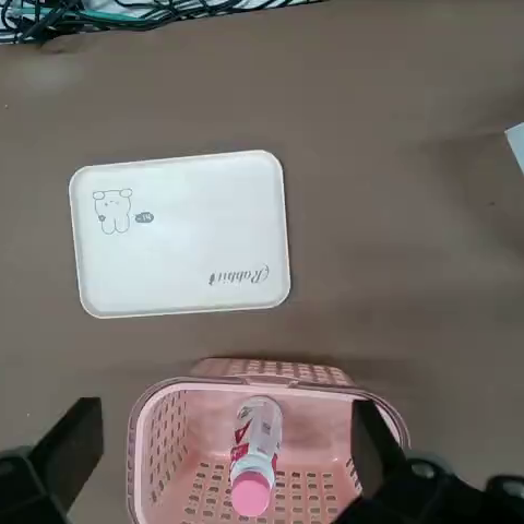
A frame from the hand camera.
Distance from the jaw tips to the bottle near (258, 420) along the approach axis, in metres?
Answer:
0.35 m
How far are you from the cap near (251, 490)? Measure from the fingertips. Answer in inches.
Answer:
12 in
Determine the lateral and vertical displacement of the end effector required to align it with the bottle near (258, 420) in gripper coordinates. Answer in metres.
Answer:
right by 0.01 m / down by 0.19 m
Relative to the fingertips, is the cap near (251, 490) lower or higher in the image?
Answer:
lower
